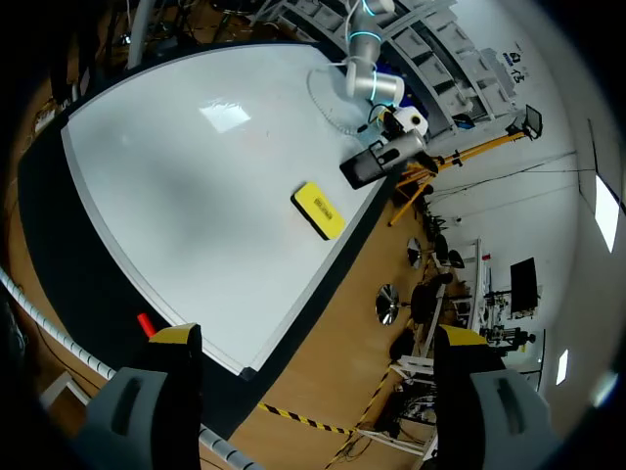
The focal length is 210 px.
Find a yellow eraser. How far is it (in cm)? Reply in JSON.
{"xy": [309, 200], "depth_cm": 36.1}
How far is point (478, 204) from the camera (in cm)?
213.0
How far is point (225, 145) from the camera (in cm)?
30.3
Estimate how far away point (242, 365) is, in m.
0.25
